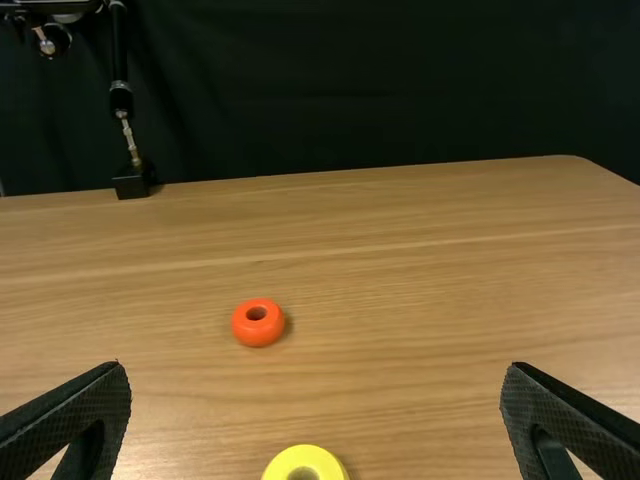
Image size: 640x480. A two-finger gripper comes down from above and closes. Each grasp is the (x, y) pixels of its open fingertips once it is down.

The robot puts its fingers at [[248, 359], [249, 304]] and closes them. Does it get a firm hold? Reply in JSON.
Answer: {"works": true}

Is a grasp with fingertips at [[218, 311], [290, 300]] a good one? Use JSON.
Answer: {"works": false, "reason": "slips"}

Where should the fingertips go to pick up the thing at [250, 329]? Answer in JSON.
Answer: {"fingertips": [[220, 336], [296, 321]]}

